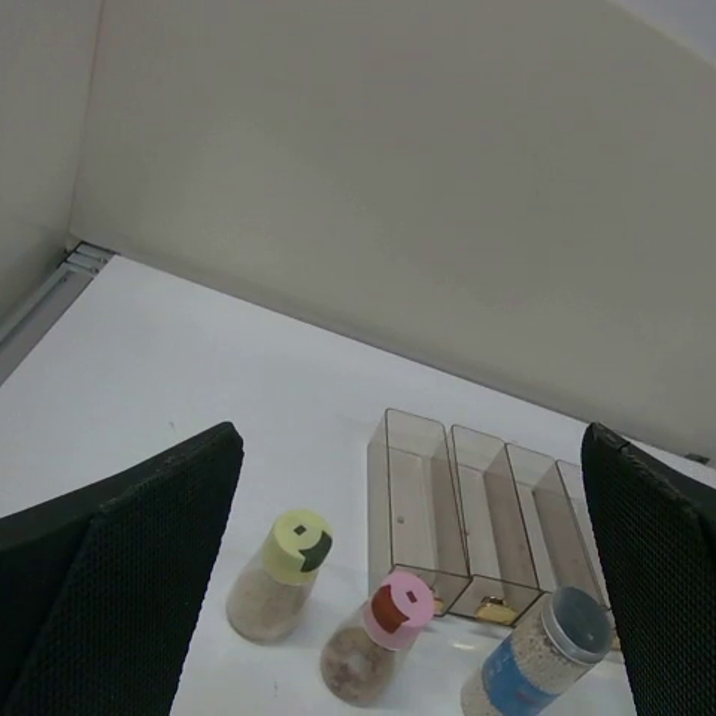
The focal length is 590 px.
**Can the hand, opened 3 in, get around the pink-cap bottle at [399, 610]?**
yes

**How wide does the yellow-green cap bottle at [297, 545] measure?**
1.8 in

